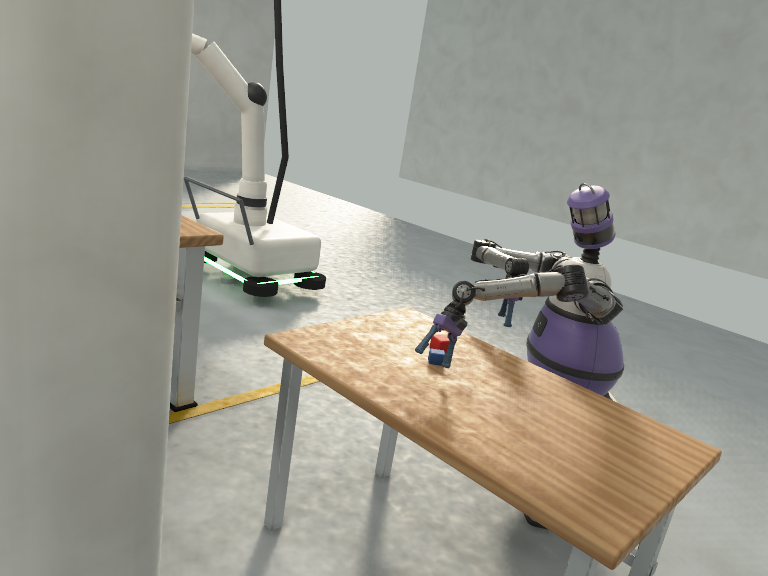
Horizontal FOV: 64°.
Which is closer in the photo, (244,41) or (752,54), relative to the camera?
(752,54)

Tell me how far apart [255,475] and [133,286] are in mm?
1308

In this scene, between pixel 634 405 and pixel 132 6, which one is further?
pixel 634 405

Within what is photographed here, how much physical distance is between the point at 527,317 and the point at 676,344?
3.952 ft

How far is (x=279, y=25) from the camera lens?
158.30 inches

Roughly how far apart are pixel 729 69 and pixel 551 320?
310.58 inches

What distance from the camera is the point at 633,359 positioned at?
439.5cm

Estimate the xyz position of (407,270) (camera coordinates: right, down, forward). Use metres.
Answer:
(0.222, -0.165, 5.739)

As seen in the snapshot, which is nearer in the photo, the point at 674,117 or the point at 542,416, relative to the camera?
the point at 542,416

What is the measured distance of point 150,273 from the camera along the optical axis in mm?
1371

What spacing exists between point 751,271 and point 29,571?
914.9 cm

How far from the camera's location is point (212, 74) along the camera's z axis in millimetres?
4115

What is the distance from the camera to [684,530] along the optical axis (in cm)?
252.4

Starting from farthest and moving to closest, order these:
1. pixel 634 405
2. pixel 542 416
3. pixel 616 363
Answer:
pixel 634 405, pixel 616 363, pixel 542 416

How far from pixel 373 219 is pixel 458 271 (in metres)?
2.173

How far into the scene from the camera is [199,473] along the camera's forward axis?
2.376m

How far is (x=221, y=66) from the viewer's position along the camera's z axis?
160.50 inches

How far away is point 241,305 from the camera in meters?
4.180

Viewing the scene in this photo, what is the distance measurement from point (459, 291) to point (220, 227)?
118.24 inches

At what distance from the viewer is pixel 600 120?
31.480 ft

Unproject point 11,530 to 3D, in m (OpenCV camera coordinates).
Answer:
(-0.832, 0.541, 1.359)

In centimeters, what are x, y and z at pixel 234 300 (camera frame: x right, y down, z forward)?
(-104.4, 8.7, 425.0)

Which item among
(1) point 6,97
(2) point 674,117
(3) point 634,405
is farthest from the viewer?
(2) point 674,117
